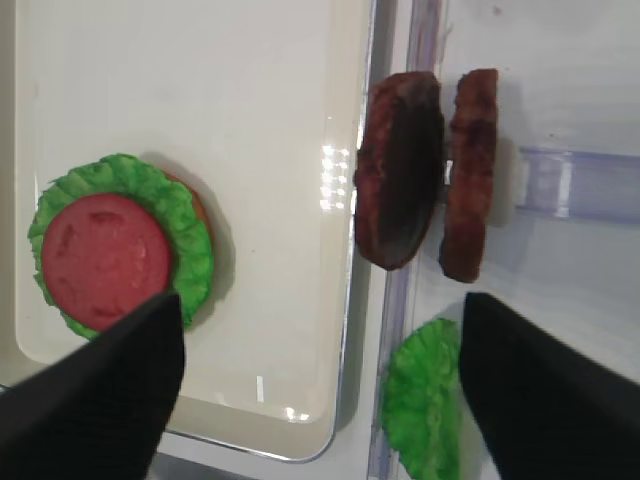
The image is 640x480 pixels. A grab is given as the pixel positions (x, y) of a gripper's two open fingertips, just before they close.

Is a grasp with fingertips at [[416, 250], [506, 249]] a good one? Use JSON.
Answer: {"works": true}

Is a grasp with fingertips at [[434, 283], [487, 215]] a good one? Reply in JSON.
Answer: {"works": false, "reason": "finger_hits_object"}

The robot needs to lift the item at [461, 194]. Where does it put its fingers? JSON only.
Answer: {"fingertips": [[421, 174], [518, 178]]}

